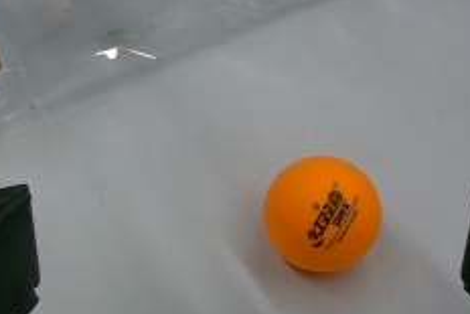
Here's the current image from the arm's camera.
[INFO] the ball breadth: 3.7 cm
[INFO] the ball compared to the bag, nearer: the ball
[INFO] estimated 3D distance, the bag at (37, 13) to the ball at (321, 205): 19.7 cm
